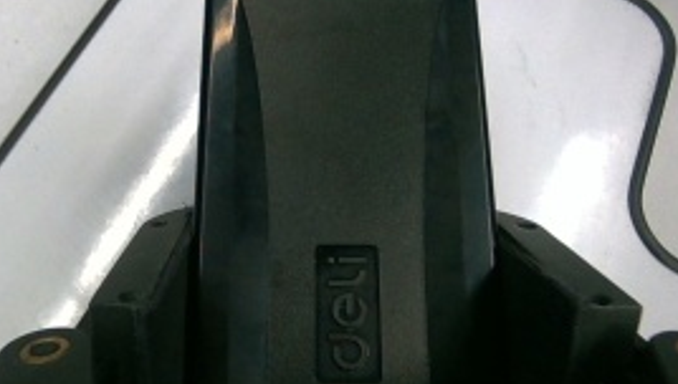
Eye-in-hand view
Tell me the distance from the viewpoint to the surface at (456, 34). about 9.2 cm
Need to know if the surface at (497, 112) is further from the camera than the black oblong block at (340, 203). (Y/N) Y
Is the surface at (550, 173) more in the foreground than the surface at (388, 327)? (Y/N) N
